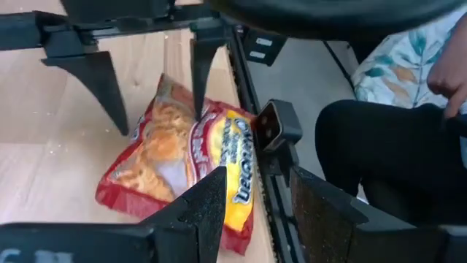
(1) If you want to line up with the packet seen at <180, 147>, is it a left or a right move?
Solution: Left.
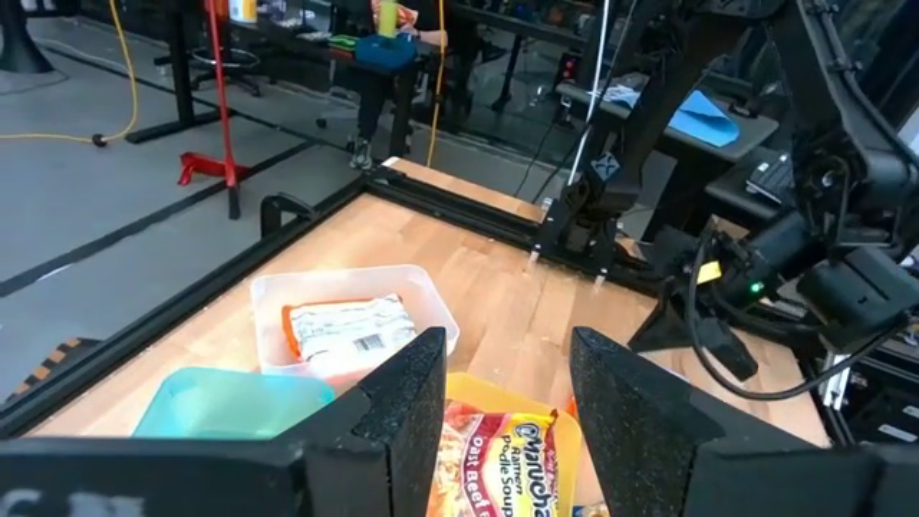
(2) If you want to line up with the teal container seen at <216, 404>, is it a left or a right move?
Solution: Left.
